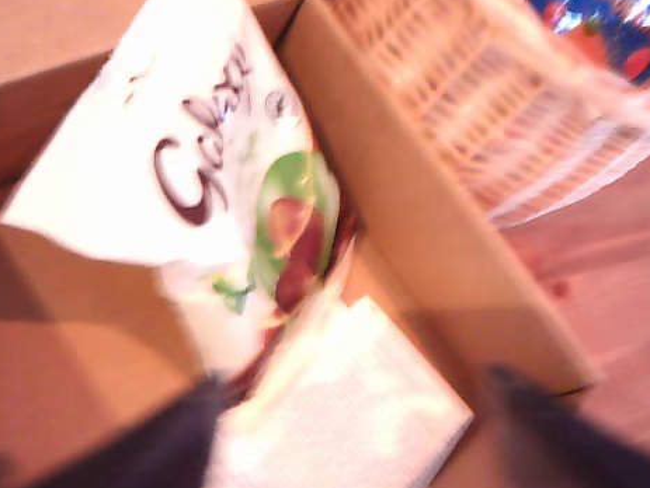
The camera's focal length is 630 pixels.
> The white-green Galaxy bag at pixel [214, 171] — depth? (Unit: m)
I'd estimate 0.205 meters.
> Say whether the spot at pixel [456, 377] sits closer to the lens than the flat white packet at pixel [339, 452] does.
No.
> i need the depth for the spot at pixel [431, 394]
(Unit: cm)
Its depth is about 28.9 centimeters.
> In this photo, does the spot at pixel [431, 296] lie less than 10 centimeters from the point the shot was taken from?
No.
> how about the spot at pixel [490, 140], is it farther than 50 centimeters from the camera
No.
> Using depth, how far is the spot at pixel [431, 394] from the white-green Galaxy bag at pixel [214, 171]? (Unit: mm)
Around 151 millimeters, point to point.
